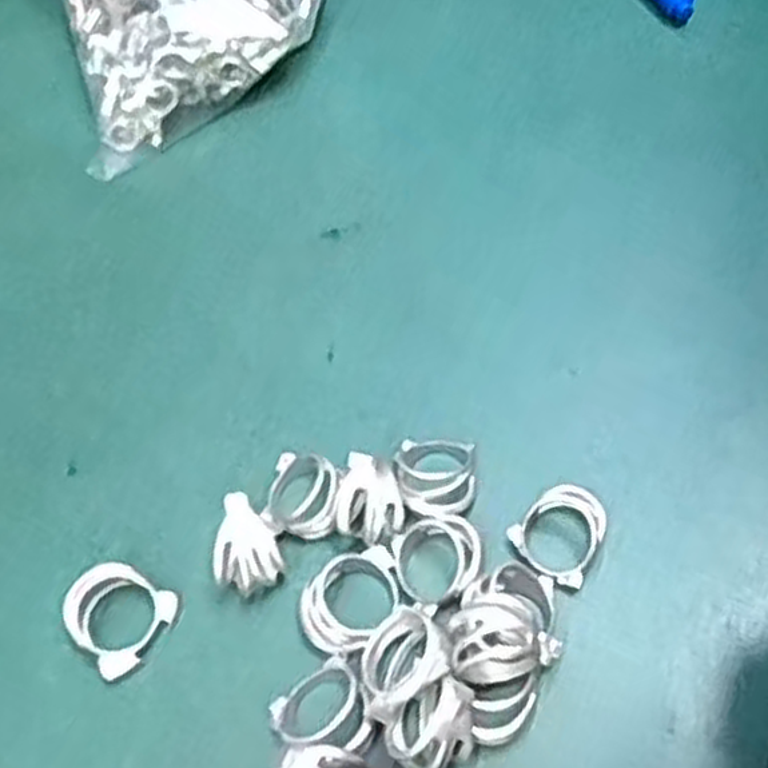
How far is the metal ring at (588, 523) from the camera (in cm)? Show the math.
Opposite edges: (597, 497), (530, 570)
Real span ≈ 2.6 cm
Apparent span = √((597 − 530)² + (570 − 497)²) = 99 px
Focal length ≈ 980 px
Distance = focal length × real span / apparent span = 980 × 2.6 / 99 = 25.7 cm
